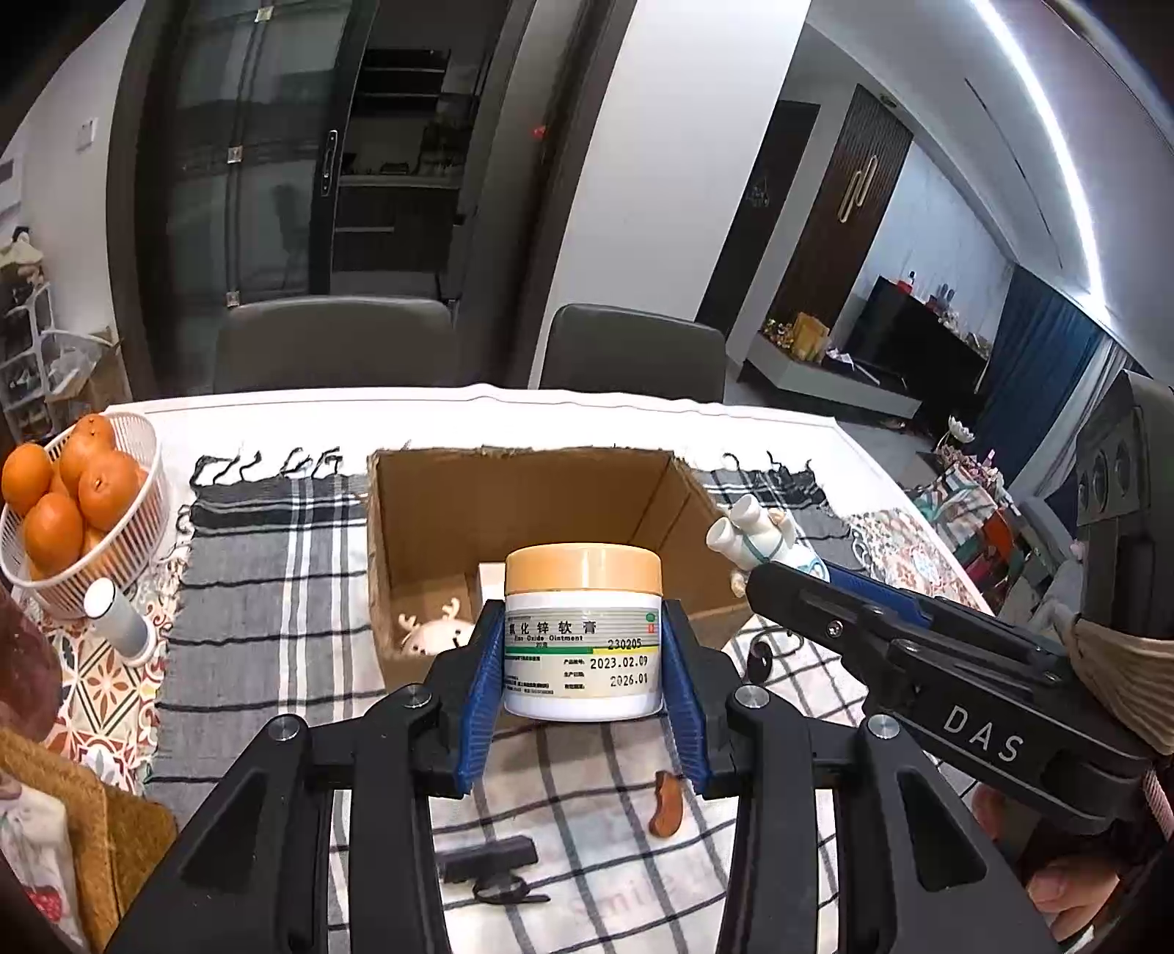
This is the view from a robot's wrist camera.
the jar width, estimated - 36 millimetres.
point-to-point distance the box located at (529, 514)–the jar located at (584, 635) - 266 millimetres.
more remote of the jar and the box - The box.
